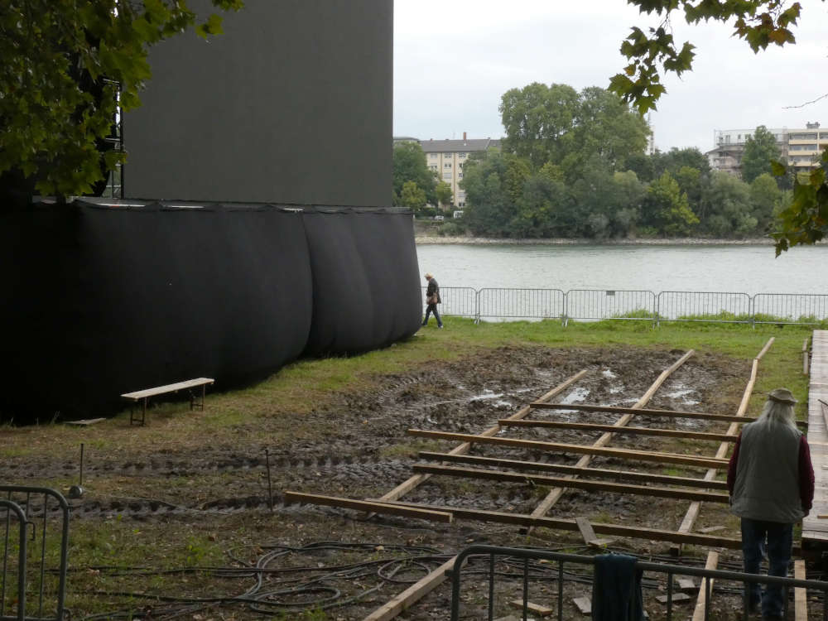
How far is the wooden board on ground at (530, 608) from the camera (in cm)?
695.7
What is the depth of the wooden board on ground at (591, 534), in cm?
865.6
